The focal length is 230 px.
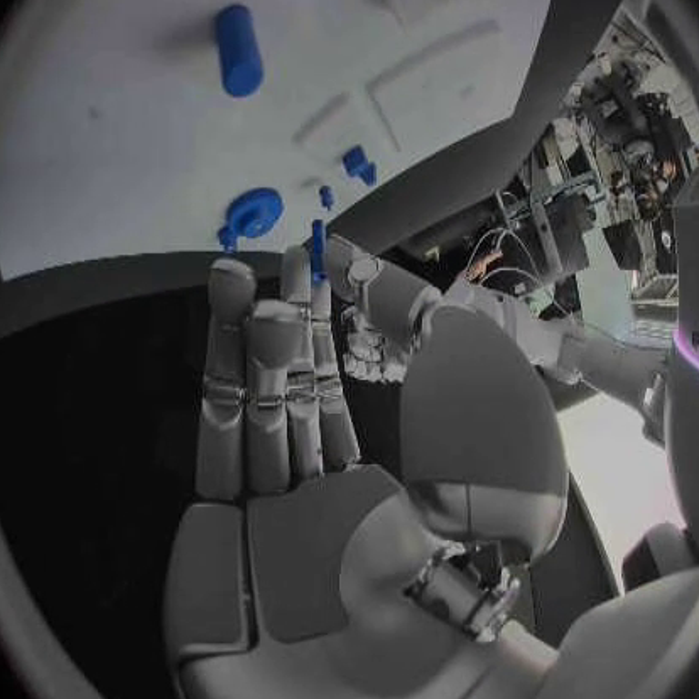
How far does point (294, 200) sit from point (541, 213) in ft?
4.696

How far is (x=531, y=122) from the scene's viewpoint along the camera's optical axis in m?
0.213

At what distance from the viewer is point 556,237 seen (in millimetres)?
993

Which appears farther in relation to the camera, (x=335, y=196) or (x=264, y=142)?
(x=335, y=196)

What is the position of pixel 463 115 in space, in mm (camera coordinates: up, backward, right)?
(212, -184, 127)

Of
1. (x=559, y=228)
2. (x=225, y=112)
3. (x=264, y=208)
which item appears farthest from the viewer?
(x=559, y=228)

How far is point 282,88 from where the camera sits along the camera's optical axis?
106 millimetres

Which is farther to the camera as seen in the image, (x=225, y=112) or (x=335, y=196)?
(x=335, y=196)

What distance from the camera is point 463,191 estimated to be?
46.7 centimetres

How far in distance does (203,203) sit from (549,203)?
1.721 meters

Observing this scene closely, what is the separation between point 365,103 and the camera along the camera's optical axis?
14.3 centimetres

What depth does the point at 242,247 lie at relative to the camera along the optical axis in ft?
0.945

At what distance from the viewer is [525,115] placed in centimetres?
19.7

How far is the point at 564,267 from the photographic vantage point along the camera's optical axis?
1.011 meters

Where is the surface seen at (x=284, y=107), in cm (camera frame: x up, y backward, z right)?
(13.4, -12.1, -4.8)

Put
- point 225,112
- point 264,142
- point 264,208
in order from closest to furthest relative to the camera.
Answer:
point 225,112 < point 264,142 < point 264,208

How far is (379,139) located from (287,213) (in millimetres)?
134

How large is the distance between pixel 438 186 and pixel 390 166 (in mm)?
193

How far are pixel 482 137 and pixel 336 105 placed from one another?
0.254 m

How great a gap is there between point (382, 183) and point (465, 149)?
14.3 cm

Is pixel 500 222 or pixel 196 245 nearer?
pixel 196 245

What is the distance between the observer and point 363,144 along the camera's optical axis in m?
0.194

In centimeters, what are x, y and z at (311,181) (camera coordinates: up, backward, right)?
(14.7, -22.3, -4.3)
